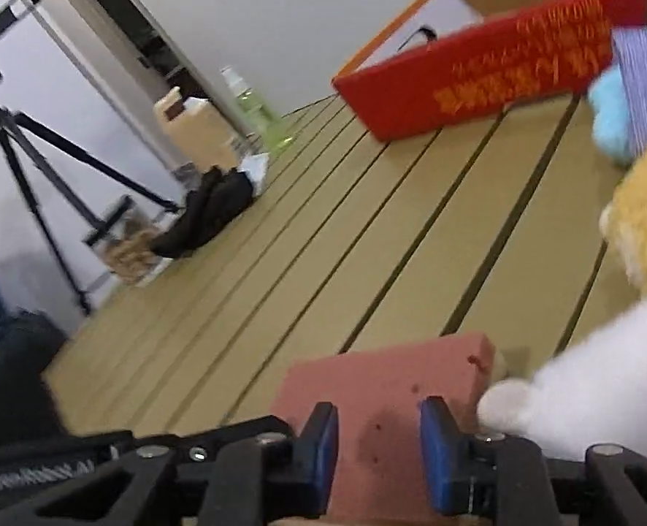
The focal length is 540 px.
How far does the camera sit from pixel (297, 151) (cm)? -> 62.6 centimeters
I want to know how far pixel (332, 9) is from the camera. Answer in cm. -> 206.2 centimeters
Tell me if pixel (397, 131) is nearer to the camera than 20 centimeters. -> no
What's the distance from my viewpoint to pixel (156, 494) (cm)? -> 7.8 centimeters
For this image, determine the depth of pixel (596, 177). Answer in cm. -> 24.7 centimeters
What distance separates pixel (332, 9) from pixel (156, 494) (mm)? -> 2258 millimeters
